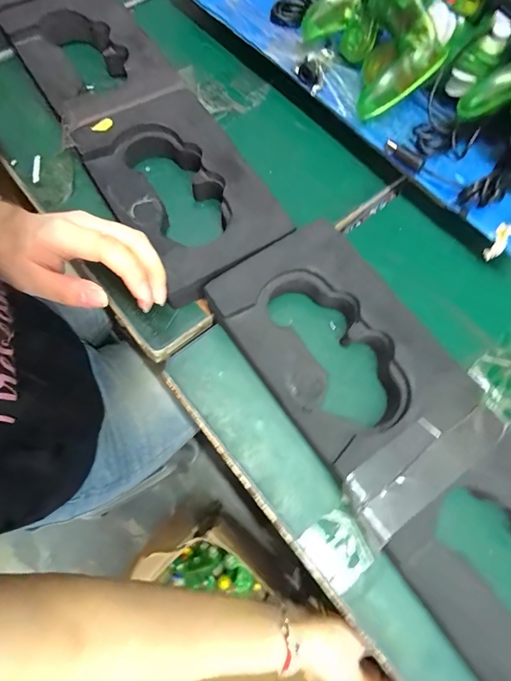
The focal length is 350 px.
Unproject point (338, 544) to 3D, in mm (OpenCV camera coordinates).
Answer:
(60, 147, 251)

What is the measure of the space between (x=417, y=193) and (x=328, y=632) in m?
0.442

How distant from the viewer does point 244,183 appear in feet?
1.023

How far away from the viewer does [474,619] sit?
0.214m

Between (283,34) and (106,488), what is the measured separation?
571mm

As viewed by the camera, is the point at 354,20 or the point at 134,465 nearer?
the point at 354,20

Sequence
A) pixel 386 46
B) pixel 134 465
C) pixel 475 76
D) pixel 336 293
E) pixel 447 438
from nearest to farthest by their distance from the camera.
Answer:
pixel 447 438, pixel 336 293, pixel 475 76, pixel 386 46, pixel 134 465

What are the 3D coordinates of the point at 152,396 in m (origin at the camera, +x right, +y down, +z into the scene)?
(-0.133, 0.072, 0.449)

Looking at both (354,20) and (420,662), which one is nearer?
(420,662)

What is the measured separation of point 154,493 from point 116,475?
0.519 metres

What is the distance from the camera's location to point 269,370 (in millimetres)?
266

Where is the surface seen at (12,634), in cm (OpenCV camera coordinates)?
(-16.3, 19.8, 23.3)

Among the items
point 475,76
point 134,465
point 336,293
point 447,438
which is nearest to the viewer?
point 447,438

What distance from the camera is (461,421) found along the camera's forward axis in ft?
0.824

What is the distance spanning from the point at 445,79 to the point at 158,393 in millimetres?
462

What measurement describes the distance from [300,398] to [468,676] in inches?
8.66

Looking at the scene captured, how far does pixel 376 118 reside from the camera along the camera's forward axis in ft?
1.116

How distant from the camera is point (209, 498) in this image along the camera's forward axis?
91.7cm

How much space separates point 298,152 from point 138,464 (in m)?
0.433

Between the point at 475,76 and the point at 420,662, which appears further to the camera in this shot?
the point at 475,76

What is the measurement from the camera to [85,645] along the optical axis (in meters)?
0.268

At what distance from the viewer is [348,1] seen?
34.9 centimetres

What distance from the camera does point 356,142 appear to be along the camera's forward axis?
37.5 cm
